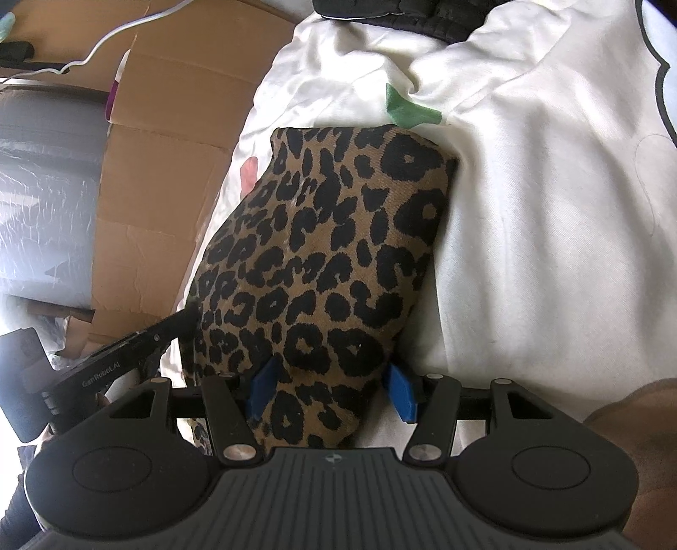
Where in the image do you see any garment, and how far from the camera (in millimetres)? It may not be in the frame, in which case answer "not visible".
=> (330,254), 160 millimetres
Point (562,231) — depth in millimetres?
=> 89 millimetres
